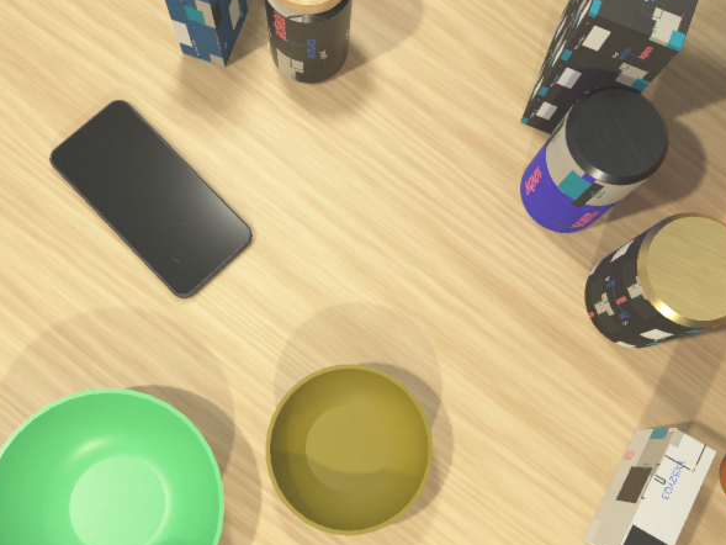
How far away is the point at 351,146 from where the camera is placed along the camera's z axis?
615mm

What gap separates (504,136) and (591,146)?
0.136 metres

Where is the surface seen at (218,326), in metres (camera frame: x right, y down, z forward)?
(-0.105, 0.039, 0.580)

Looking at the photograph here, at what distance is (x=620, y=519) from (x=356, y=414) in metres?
0.189

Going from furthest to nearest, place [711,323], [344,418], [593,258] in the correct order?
1. [593,258]
2. [344,418]
3. [711,323]

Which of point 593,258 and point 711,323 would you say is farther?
point 593,258

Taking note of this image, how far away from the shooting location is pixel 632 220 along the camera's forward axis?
24.22 inches

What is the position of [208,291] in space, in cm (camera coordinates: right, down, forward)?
(-11.3, 1.4, 58.5)

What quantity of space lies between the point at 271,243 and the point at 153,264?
3.41 inches

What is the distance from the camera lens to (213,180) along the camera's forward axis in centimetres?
60.3

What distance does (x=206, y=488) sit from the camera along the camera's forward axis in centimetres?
53.1

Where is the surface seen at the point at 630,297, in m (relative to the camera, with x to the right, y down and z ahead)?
(0.172, 0.016, 0.515)

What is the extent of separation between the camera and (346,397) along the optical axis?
0.567m

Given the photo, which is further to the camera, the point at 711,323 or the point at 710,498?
the point at 710,498

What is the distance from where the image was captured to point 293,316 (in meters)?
0.584

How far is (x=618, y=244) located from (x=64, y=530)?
44.7cm

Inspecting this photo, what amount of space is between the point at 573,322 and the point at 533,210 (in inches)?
3.50

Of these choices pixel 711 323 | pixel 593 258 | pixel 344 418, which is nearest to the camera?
pixel 711 323

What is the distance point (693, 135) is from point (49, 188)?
49.8 centimetres

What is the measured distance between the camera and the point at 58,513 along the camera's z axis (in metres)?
0.542

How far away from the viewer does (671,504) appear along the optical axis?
505mm

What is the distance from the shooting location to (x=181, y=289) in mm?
576
